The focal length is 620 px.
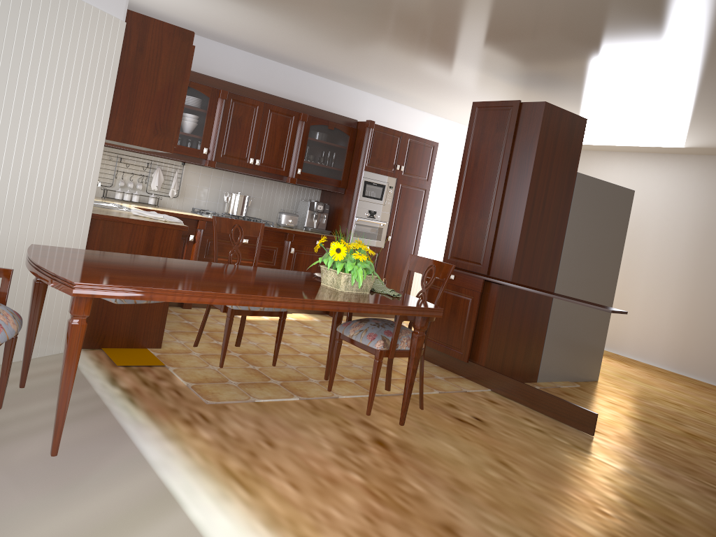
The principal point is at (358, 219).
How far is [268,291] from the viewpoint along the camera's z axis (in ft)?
7.68

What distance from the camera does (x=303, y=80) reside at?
21.3ft

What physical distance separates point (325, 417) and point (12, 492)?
1608mm

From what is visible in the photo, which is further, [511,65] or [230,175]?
[230,175]

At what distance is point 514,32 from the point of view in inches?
158

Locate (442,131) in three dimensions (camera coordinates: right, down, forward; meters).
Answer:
(1.06, -1.10, 7.75)

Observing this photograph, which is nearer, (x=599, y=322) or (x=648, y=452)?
(x=648, y=452)

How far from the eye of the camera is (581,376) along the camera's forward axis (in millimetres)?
5437

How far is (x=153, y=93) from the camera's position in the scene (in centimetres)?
380

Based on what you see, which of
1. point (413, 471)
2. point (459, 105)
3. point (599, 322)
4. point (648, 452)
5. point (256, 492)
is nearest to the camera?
point (256, 492)

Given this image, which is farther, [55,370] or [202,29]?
[202,29]

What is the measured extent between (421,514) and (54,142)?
257cm

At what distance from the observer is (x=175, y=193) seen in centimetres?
574

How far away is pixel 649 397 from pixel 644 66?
2.86 m

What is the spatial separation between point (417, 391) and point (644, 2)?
2.68 meters

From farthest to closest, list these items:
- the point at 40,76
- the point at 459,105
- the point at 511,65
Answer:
the point at 459,105
the point at 511,65
the point at 40,76

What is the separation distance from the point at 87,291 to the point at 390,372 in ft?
6.03

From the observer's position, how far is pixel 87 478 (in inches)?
87.6

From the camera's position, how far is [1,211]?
9.99ft

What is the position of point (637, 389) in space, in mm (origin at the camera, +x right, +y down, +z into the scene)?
(2525, 1537, 5586)

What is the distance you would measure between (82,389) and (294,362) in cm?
153

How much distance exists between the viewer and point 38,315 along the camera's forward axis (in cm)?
240

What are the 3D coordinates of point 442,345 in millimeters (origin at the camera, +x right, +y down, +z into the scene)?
(675, 1002, 4913)
